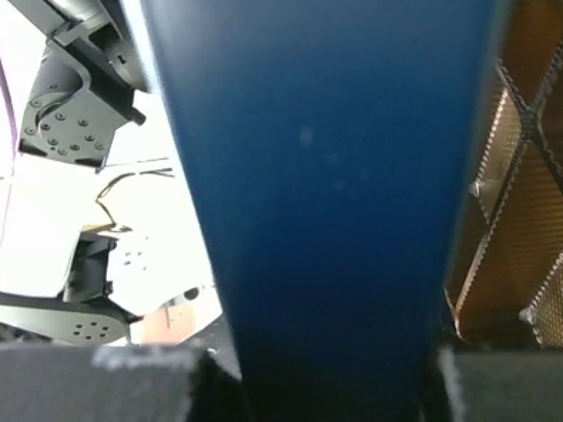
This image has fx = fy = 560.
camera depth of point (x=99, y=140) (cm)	38.2
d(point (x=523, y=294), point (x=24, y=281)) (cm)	40.5
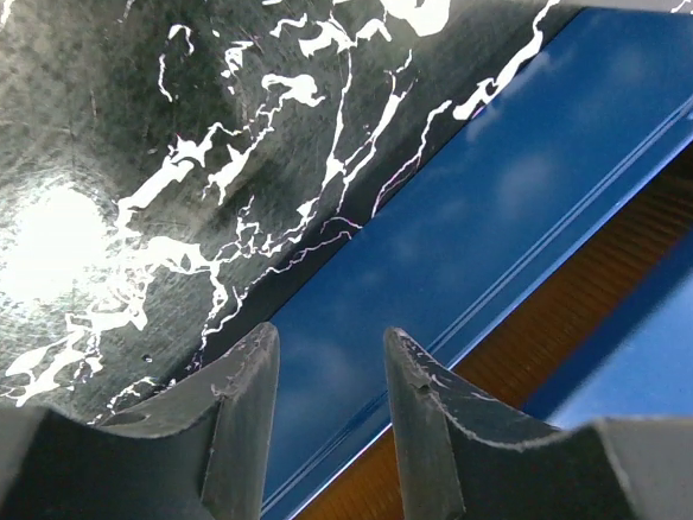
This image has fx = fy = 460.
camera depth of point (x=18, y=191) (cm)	14.3
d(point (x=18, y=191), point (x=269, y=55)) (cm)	9.2
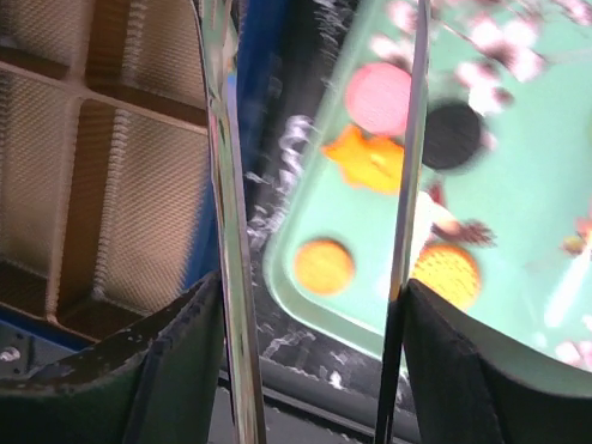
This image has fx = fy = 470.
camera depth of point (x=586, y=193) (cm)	29.2
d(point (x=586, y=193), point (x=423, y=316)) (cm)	23.9
